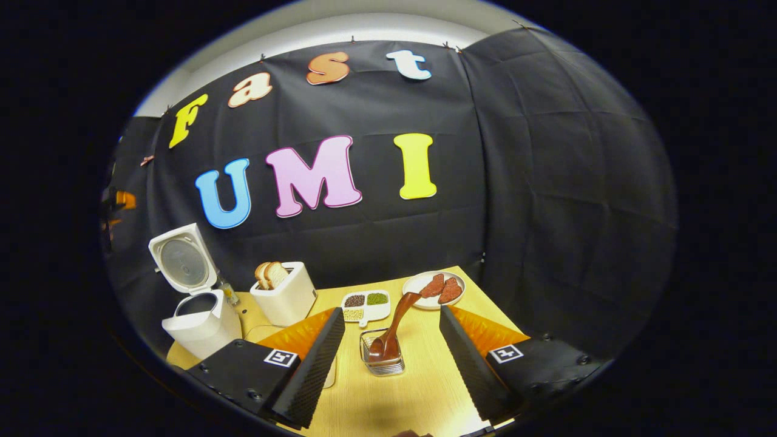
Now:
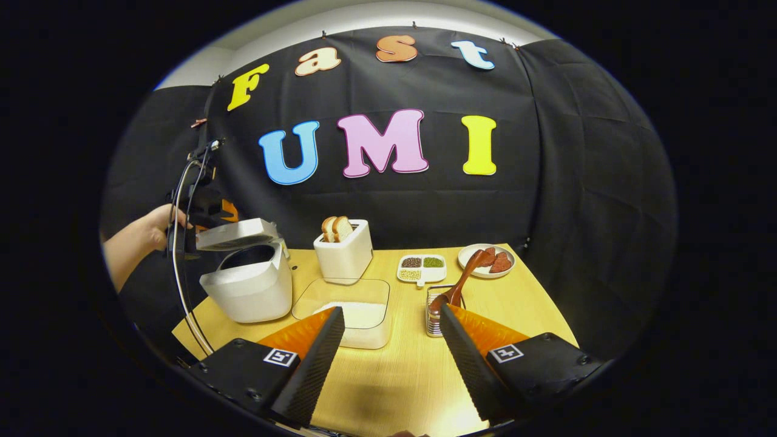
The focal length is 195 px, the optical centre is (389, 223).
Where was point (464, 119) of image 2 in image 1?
[396, 139]
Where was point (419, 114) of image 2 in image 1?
[347, 140]
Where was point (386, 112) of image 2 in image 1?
[313, 142]
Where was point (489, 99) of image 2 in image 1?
[425, 112]
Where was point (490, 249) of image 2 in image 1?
[437, 276]
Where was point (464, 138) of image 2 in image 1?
[398, 160]
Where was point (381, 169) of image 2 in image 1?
[313, 205]
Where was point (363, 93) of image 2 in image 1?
[290, 123]
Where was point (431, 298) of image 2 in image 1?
[369, 342]
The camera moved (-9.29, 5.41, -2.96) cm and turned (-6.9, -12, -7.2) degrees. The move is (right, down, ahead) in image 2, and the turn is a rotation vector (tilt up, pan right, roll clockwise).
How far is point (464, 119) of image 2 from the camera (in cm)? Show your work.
Match in image 1: (396, 139)
Lens distortion: too large to triangulate
Depth ≈ 68.1 cm
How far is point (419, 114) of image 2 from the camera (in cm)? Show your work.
Match in image 1: (347, 140)
Lens distortion: too large to triangulate
Depth ≈ 67.8 cm
